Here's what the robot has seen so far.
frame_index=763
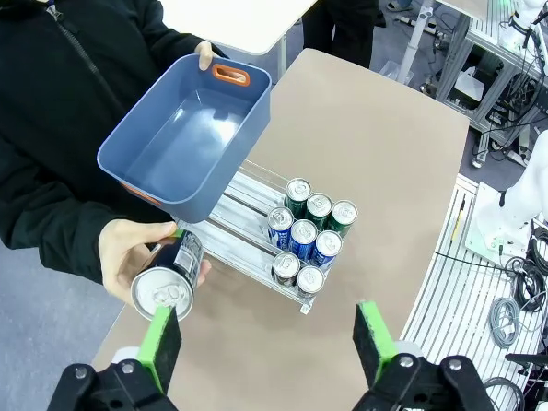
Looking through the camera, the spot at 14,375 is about 52.9 inches away.
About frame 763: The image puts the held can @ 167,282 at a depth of 10.6 inches.
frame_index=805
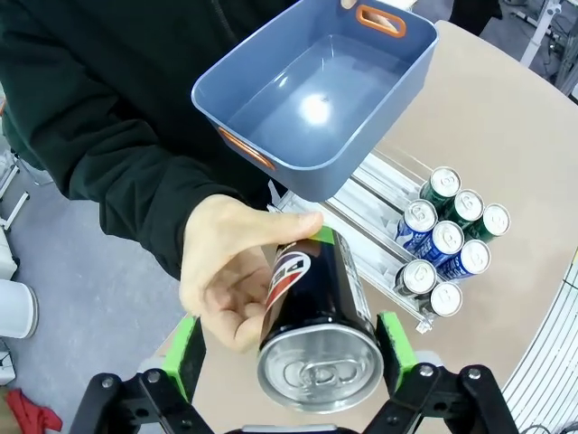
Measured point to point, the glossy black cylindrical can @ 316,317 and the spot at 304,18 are 16.7 inches apart.
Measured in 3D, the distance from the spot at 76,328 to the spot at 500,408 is 83.3 inches.
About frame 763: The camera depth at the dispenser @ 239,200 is 31.9 inches.
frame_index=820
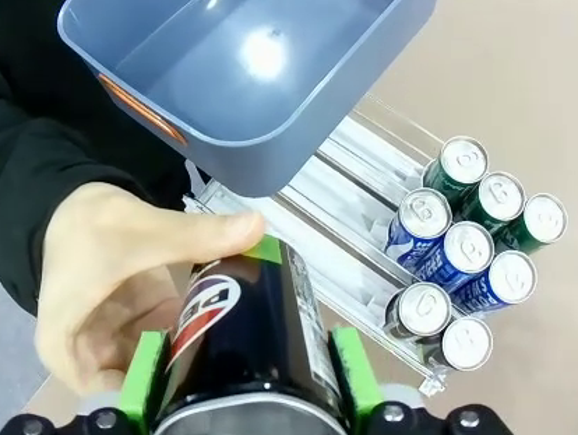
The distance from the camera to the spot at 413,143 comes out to 25.6 inches.
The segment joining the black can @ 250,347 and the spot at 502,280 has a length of 15.6 inches.
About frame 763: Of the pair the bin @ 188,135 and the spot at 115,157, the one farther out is the bin @ 188,135.
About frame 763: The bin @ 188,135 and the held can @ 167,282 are 15.3 inches apart.
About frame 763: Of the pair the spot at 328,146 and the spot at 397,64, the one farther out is the spot at 397,64.
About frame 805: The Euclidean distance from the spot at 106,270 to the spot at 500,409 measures 77.9 inches.
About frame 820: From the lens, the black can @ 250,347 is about 4.7 inches away.
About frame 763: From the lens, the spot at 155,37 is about 25.4 inches away.
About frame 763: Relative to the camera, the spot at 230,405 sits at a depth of 24.7 inches.
